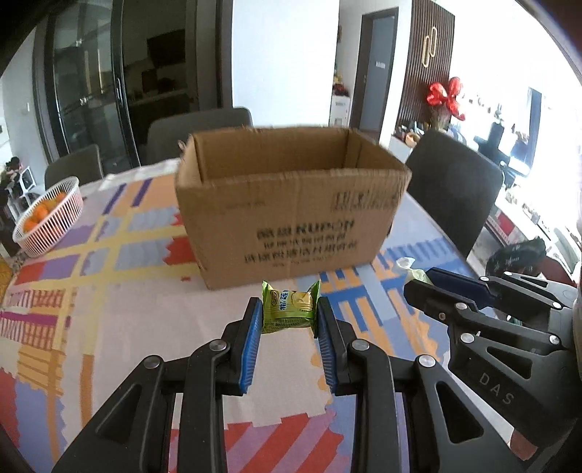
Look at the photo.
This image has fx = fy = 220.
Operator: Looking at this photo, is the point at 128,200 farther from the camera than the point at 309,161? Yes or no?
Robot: yes
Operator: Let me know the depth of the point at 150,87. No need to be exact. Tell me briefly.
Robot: Roughly 2.27 metres from the viewpoint.
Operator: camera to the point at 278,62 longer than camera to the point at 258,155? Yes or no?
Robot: yes
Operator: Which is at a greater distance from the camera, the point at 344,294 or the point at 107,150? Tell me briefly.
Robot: The point at 107,150, I'd say.
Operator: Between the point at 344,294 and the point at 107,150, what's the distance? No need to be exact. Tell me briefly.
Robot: Best guess: 1.82 metres.
